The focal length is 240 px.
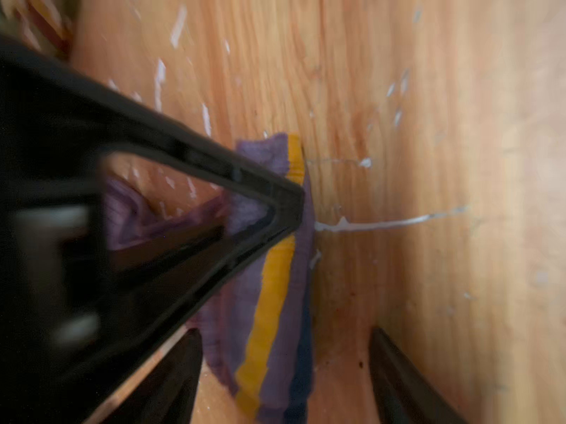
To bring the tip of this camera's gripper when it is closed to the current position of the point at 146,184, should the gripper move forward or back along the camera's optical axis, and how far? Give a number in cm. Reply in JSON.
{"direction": "forward", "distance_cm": 7.8}

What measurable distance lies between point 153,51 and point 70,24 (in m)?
0.109

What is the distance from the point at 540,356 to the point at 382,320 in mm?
43

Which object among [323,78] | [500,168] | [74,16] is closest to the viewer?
[500,168]

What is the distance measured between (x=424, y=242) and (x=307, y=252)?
0.138ft

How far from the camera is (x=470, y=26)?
62mm

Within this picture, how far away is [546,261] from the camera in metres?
0.065

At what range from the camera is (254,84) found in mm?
103

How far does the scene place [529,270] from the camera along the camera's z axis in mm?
68

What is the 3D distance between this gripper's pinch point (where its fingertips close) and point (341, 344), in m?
0.032

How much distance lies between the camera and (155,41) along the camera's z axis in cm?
13.4

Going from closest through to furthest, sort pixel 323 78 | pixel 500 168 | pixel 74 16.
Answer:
pixel 500 168, pixel 323 78, pixel 74 16

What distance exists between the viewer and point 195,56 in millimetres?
119

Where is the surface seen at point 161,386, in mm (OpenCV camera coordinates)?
(-33, 45, 67)

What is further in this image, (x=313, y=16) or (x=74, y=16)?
(x=74, y=16)

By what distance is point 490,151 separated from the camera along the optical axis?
6.6 cm

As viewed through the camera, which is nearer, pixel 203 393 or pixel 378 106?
pixel 378 106

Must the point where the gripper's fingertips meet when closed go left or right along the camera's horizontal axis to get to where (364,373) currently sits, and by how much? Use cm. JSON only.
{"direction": "right", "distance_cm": 3.7}

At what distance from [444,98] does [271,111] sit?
0.203 ft

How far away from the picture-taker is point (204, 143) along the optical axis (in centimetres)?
5.6

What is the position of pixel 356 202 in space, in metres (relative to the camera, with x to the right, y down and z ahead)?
(0.028, -0.003, 0.090)

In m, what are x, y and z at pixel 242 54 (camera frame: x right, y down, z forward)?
(-0.018, -0.065, 0.103)

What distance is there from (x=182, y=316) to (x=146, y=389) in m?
0.022

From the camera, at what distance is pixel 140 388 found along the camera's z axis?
6.6cm

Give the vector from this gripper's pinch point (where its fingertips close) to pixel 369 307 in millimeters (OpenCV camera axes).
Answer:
(36, -12, 1)

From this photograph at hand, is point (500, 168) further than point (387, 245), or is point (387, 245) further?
point (387, 245)

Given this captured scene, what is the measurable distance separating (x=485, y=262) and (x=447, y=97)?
4.7 cm
